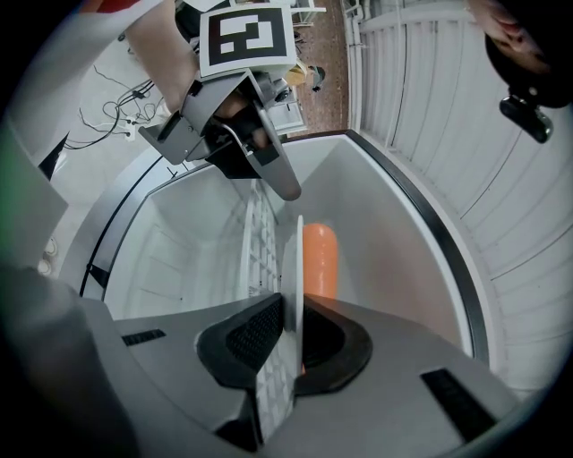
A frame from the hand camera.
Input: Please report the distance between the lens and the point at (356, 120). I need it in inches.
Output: It's about 73.4 in away.
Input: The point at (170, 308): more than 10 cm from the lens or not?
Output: Yes.
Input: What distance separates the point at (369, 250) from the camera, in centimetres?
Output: Around 17.0 cm.
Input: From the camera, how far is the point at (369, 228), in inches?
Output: I'd say 6.6 in.
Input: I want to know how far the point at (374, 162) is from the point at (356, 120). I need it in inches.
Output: I'd say 108.3 in.
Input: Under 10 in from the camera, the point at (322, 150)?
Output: Yes.
